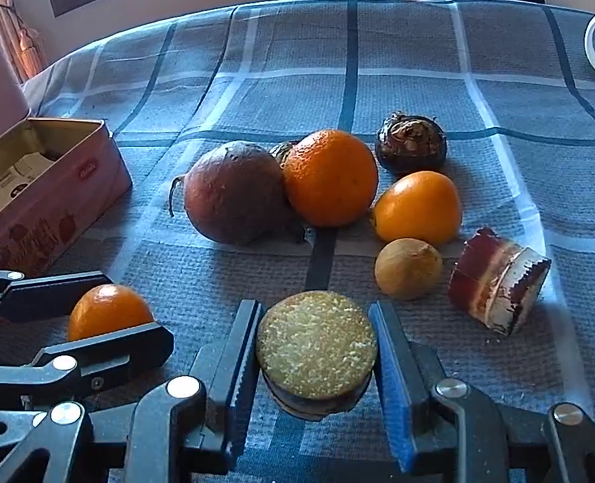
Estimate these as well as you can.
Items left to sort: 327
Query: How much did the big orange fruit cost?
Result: I can't tell from the photo.
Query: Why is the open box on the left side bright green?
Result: The open box on the left isn't green; it's pink.
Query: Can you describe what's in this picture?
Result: Dark gripper fingers are around a round, biscuit-like item on a blue checked cloth, with several round fruits or vegetables, a red and white piece and an open box nearby.
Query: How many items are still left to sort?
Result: 327 items.
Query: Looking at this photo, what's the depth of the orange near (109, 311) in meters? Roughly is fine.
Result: Roughly 0.14 meters.
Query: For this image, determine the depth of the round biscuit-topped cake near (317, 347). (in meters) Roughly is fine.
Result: About 0.10 meters.
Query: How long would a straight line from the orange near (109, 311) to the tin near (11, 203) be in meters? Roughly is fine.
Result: Just about 0.11 meters.
